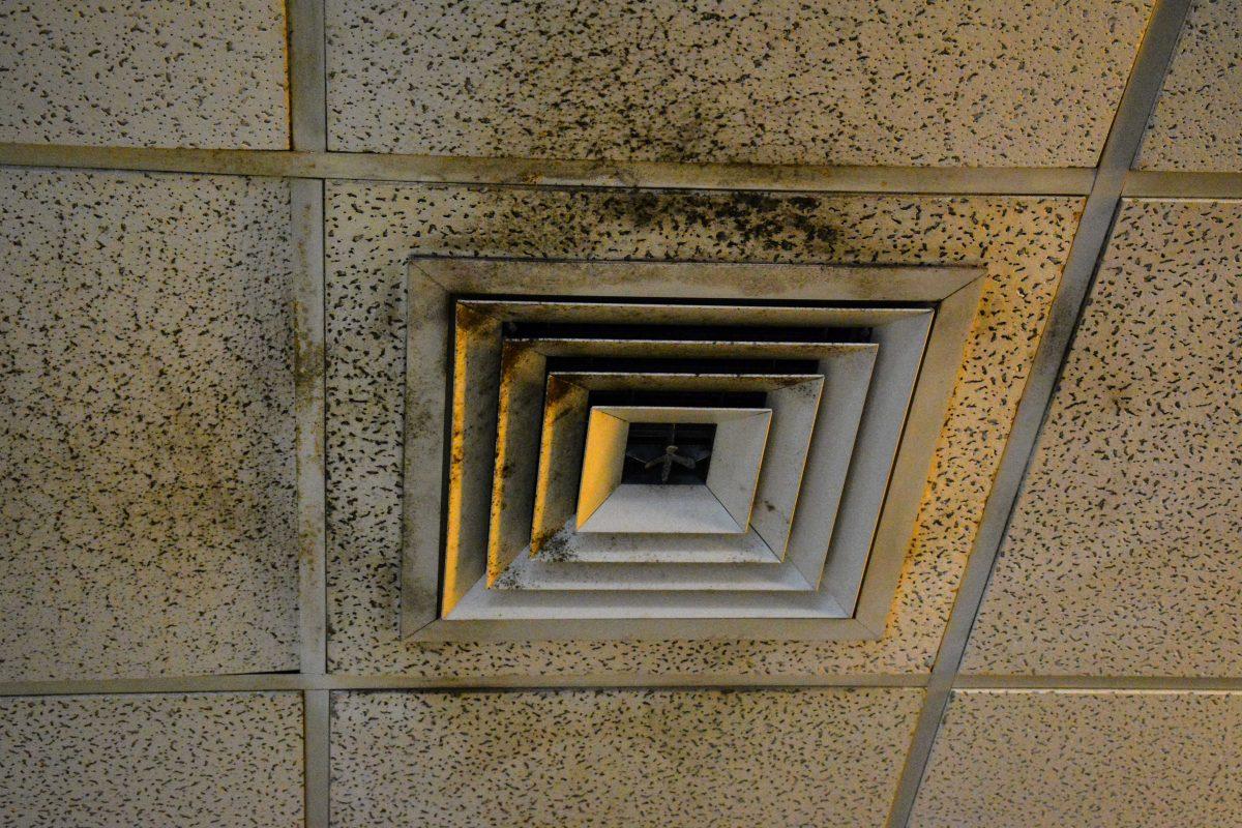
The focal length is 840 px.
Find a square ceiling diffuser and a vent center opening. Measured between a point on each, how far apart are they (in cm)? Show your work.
Square ceiling diffuser: at (670, 447), depth: about 77.3 cm
Vent center opening: at (669, 453), depth: about 77.3 cm
Difference in the image plane: about 0.6 cm
Depth difference = 77.3 - 77.3 = 0.0 cm
Total distance = sqrt(difference in the image plane^2 + depth difference^2) = sqrt(0.6^2 + 0.0^2) = 0.6 cm
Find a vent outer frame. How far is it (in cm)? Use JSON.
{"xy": [673, 305], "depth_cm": 65.4}
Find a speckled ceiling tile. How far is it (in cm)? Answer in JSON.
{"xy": [700, 237], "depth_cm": 64.8}
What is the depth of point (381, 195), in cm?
62.3
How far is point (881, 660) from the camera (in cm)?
80.6
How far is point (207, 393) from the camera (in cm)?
66.4
